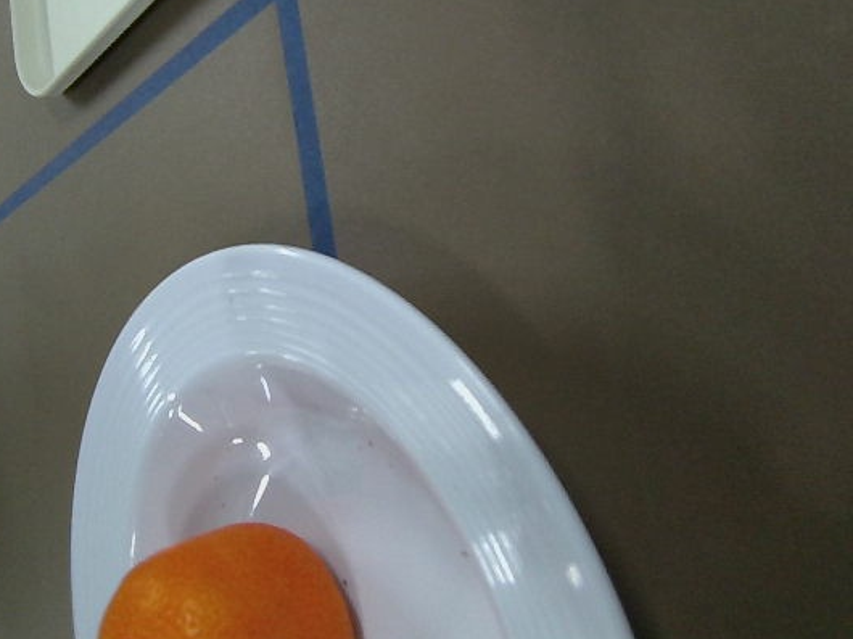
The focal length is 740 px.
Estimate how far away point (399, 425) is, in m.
0.158
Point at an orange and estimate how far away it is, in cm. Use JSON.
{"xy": [243, 589], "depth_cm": 18.6}
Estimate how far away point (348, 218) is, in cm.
22.1
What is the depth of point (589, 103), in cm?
16.4
